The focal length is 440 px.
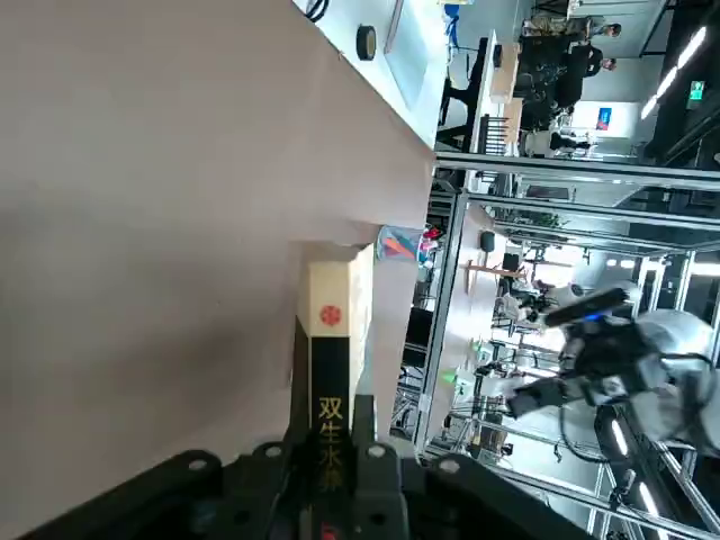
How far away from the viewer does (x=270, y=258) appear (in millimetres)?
607

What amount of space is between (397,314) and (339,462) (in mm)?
1116

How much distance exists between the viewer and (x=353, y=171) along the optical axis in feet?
2.643

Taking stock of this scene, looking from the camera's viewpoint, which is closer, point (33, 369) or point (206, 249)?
point (33, 369)

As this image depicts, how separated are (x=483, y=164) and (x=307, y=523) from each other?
4.028 feet

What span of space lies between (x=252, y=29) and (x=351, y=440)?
1.680 feet

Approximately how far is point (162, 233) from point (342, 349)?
0.370m

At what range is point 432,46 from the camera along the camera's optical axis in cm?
109.9

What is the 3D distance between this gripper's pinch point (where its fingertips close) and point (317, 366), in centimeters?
4.6

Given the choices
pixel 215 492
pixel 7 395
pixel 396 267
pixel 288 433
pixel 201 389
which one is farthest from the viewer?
pixel 396 267

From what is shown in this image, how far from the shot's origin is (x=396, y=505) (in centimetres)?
8.2

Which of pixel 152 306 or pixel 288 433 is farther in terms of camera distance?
pixel 152 306

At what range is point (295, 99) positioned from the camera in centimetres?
59.6

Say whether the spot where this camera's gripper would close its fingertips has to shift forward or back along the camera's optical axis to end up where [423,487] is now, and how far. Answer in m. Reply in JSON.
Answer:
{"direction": "back", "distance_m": 0.053}

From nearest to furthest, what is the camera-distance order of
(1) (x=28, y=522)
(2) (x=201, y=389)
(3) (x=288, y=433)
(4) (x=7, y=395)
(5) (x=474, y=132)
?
(3) (x=288, y=433) < (4) (x=7, y=395) < (1) (x=28, y=522) < (2) (x=201, y=389) < (5) (x=474, y=132)

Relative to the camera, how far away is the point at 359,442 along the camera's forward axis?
0.116m

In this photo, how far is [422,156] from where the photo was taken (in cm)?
118.9

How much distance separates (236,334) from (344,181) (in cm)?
35.0

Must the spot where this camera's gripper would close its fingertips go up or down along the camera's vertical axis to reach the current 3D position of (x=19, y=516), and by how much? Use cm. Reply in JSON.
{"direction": "down", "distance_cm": 14.1}

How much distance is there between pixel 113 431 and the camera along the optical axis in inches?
16.30

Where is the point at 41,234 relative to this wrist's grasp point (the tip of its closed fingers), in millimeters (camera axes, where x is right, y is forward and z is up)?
(-232, 168, 82)

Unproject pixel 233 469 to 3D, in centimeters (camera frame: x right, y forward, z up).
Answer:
(-3.3, 11.1, -4.9)

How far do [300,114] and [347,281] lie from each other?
1.817 ft

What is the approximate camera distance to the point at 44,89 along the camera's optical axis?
1.015 feet

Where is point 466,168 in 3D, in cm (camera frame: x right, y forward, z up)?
(29.9, 125.3, 31.1)

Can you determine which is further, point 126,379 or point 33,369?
point 126,379

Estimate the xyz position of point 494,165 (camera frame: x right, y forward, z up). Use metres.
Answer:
(0.370, 1.218, 0.309)
